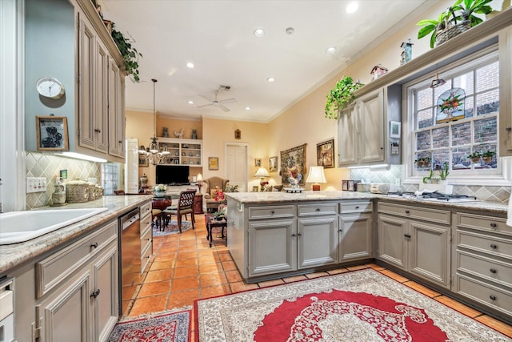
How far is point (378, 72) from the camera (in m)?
2.973
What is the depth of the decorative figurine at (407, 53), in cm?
263.7
